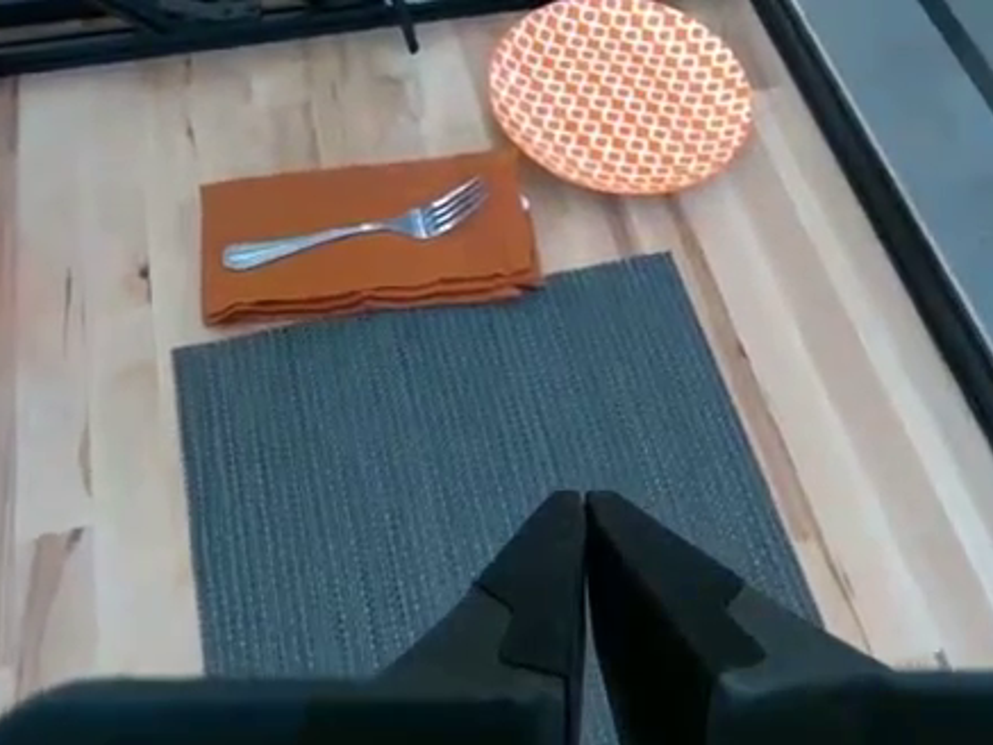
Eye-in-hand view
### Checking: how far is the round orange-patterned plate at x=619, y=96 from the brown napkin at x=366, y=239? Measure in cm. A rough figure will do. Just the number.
24

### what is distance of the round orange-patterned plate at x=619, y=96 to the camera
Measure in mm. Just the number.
597

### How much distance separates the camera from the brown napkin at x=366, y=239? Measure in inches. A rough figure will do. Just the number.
21

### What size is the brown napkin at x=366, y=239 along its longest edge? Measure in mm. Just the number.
231

